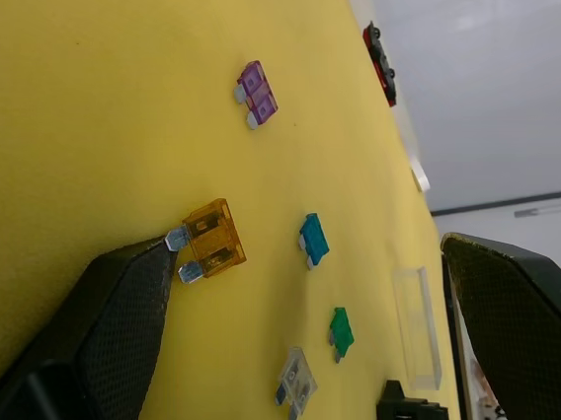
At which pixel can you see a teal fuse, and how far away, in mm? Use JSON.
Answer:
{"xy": [315, 241], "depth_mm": 162}

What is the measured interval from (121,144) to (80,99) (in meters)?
0.012

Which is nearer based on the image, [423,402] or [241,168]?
[241,168]

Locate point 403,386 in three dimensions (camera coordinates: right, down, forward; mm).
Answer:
(88, 127, 278)

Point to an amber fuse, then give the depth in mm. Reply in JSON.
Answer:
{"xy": [211, 243], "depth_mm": 97}

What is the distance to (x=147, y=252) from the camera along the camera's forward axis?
0.246ft

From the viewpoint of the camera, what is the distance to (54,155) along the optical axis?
68 millimetres

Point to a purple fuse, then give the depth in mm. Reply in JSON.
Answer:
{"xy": [257, 94], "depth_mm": 135}

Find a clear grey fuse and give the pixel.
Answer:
(295, 381)

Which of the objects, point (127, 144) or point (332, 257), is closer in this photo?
point (127, 144)

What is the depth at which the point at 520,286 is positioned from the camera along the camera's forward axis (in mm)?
68

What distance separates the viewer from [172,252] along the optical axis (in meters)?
0.088

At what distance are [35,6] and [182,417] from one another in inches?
3.37

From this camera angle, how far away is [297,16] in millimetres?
210

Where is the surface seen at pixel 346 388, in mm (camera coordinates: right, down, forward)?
(29, 80, 173)

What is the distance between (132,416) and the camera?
0.213 feet

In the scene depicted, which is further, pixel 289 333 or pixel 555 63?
pixel 555 63

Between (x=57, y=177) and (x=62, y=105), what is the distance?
0.014 m

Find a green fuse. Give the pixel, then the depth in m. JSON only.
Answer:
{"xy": [341, 333], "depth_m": 0.172}

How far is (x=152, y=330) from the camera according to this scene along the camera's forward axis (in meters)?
0.073

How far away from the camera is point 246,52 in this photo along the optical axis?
14.5 centimetres

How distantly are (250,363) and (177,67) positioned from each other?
0.084m
